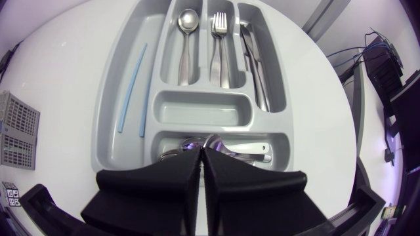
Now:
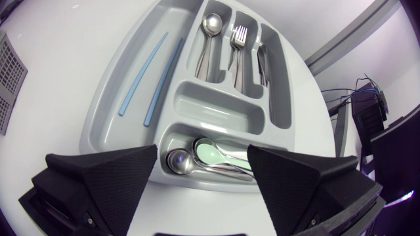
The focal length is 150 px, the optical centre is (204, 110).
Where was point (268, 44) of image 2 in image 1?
[253, 22]
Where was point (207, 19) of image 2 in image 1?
[182, 18]
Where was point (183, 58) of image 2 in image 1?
[156, 69]
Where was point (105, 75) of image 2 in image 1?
[97, 104]
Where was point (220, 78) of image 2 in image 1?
[198, 77]
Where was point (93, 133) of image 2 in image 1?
[99, 153]
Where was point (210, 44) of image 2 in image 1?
[188, 42]
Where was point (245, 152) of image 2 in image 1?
[239, 143]
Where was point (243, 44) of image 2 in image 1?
[225, 30]
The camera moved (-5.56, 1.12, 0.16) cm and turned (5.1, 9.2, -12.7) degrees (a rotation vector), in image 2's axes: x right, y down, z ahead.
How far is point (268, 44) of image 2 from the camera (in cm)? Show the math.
In image 1: (253, 22)
Lens distortion: too large to triangulate
Depth by eye ~ 32.8 cm
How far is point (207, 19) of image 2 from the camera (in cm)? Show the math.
In image 1: (182, 18)
Lens distortion: too large to triangulate
Depth by eye ~ 27.5 cm
